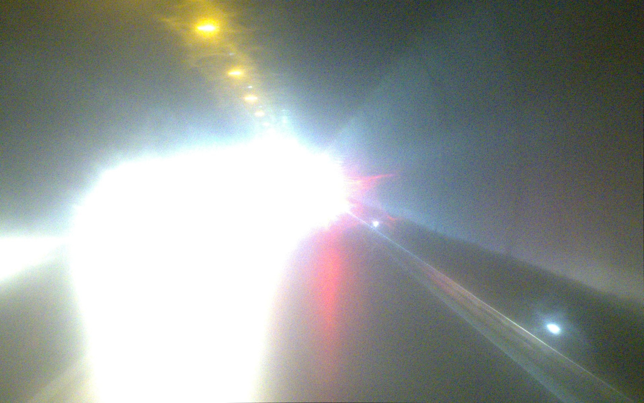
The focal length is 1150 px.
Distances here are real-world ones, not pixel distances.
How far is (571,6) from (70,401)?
9.36 meters

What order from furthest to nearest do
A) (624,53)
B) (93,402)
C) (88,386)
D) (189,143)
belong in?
(189,143) → (624,53) → (88,386) → (93,402)

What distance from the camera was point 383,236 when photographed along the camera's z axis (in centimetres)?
2737

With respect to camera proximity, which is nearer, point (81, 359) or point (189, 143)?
point (81, 359)

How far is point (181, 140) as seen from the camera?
99.7ft

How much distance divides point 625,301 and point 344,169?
51.1ft

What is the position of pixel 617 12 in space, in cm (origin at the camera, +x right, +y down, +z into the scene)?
(330, -203, 1274)

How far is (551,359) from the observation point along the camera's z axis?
8.89 metres

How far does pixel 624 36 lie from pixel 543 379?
5050 mm

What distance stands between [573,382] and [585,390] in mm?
298

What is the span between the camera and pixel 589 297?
41.5 ft

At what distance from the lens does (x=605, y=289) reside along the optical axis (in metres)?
12.9

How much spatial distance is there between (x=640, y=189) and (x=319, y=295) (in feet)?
50.9

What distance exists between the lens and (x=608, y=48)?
13.4 meters

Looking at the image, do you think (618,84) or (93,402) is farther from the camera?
(618,84)

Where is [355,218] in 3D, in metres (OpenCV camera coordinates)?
(0.84, 0.51, 27.24)

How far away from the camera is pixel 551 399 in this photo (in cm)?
787

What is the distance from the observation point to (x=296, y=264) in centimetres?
2709

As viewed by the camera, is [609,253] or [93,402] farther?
[609,253]

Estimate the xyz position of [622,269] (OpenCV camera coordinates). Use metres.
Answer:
(3.37, 0.79, 12.80)

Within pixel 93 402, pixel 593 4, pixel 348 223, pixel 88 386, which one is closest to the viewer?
pixel 93 402

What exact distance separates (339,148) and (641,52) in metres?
15.4

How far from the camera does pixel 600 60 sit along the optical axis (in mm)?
13394
